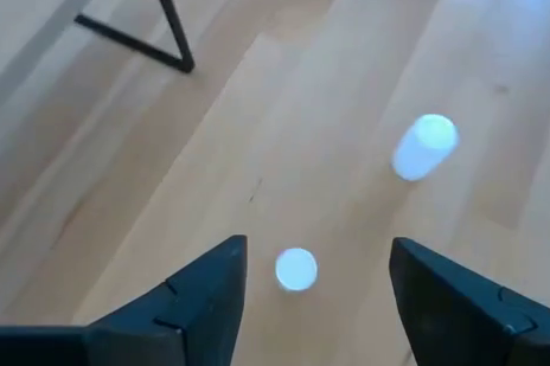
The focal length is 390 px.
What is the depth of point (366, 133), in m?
0.343
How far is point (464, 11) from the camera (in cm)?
38.5
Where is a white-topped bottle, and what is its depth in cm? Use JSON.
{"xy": [428, 143], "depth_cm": 27.4}
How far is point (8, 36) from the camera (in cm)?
19.3
